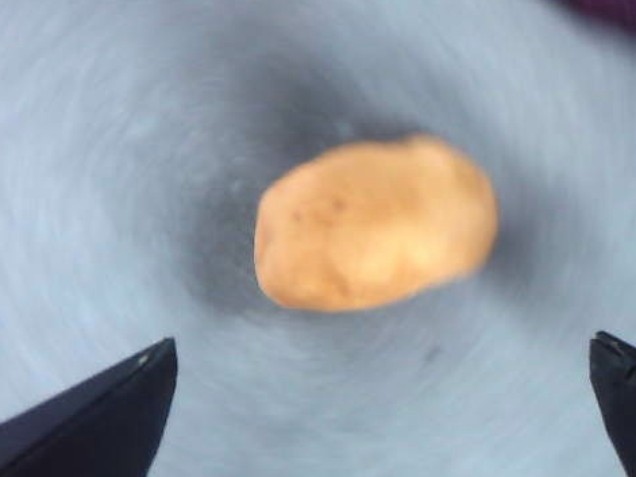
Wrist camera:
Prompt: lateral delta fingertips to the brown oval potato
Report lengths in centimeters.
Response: Left 0.4 centimeters.

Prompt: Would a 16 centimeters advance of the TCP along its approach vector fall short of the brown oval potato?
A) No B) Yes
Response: A)

